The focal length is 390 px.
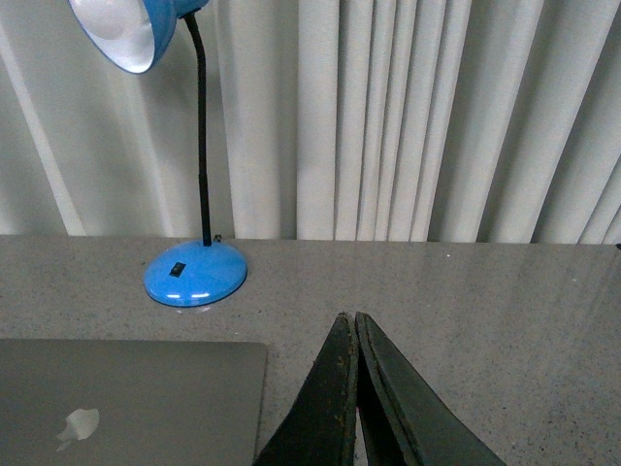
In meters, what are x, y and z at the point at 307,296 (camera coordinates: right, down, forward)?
(-0.005, 0.078, 0.512)

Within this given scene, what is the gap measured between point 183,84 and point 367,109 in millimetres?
255

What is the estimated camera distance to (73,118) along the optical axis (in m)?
0.55

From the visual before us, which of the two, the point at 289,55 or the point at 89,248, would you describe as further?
the point at 89,248

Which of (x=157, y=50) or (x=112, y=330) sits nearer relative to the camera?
(x=157, y=50)

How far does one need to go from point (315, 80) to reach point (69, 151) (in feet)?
1.25

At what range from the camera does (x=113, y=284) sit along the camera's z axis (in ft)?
1.73

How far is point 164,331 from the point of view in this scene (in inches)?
17.90

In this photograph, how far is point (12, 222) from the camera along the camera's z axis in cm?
64.0

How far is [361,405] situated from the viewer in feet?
0.28

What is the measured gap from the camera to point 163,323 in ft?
1.52

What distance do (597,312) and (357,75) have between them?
1.414 ft

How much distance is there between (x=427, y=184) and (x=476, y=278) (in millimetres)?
153

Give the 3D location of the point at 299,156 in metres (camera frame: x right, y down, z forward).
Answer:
(-0.017, -0.120, 0.572)

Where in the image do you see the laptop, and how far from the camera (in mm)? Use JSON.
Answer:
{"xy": [125, 399], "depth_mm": 365}

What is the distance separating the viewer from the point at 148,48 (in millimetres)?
371

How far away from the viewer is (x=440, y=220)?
2.125 feet

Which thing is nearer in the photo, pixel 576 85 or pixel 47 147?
pixel 576 85
